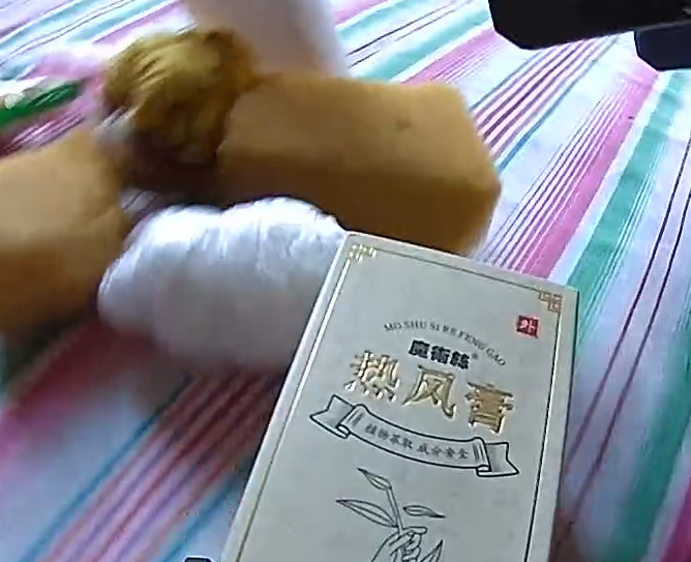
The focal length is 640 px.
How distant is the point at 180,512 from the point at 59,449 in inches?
1.64

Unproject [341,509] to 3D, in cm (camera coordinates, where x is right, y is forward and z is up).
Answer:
(-0.1, 9.7, -3.6)

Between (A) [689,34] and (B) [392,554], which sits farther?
(A) [689,34]

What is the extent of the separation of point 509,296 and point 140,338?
0.117m

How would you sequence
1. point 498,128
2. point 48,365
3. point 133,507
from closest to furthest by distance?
1. point 133,507
2. point 48,365
3. point 498,128

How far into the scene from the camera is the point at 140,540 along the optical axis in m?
0.144

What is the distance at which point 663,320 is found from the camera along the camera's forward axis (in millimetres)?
214

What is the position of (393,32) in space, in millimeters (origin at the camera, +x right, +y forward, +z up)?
(28, 372, 155)

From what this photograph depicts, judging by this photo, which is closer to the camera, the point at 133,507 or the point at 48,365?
the point at 133,507

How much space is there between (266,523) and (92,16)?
15.40 inches

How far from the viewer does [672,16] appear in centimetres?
10.0

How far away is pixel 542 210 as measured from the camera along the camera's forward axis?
251mm

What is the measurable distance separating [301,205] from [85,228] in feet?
0.222

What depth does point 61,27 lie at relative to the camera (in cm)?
36.7

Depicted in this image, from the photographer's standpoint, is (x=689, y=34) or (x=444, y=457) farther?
(x=689, y=34)

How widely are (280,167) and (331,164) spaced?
0.58 inches

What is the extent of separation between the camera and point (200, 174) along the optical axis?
0.641 ft

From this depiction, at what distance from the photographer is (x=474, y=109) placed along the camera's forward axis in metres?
0.306

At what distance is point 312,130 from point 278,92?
22mm

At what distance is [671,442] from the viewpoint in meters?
0.177

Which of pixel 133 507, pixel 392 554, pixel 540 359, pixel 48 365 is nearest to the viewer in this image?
pixel 392 554

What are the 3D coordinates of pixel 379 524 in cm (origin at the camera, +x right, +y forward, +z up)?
(0.5, 9.6, -3.8)

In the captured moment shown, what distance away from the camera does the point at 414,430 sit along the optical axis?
0.107 metres
